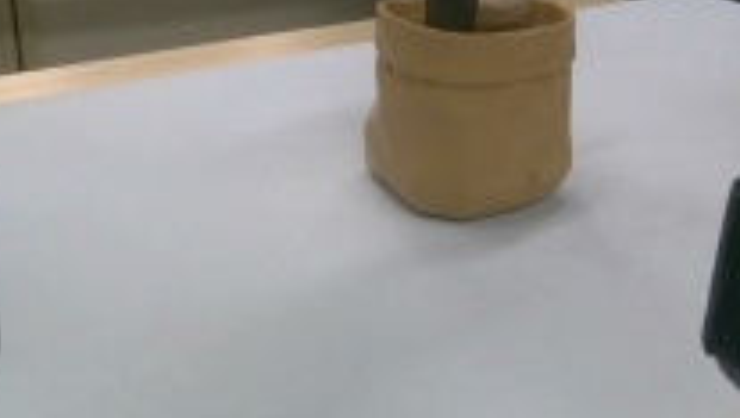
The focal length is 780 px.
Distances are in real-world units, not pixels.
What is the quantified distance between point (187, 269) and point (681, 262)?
0.183m

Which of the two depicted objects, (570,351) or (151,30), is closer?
(570,351)

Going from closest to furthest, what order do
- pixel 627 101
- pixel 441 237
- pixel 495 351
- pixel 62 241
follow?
pixel 495 351
pixel 62 241
pixel 441 237
pixel 627 101

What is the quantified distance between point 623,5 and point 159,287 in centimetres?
49.4

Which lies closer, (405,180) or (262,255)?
(262,255)

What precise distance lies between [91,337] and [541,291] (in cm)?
15.4

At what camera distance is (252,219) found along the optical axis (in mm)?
305

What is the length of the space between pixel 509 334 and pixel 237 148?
0.534ft

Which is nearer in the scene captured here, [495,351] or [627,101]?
[495,351]

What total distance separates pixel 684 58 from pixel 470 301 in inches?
12.99

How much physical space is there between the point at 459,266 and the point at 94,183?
0.154 metres

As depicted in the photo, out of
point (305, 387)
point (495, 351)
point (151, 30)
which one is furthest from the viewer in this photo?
point (151, 30)

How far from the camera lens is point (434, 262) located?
292 millimetres

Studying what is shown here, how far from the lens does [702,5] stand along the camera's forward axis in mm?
651

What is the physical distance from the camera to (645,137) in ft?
1.341

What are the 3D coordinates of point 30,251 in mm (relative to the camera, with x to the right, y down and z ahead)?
(-124, 16, 271)

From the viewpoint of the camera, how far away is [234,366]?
233 millimetres

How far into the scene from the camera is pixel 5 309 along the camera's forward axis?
24.4cm

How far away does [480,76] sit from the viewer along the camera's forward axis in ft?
0.936

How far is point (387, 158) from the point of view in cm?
31.8

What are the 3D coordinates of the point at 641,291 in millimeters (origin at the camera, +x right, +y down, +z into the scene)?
(94, 28, 288)

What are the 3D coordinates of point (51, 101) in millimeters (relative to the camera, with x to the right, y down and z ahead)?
(-168, -56, 389)

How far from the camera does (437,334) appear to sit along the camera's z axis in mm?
256
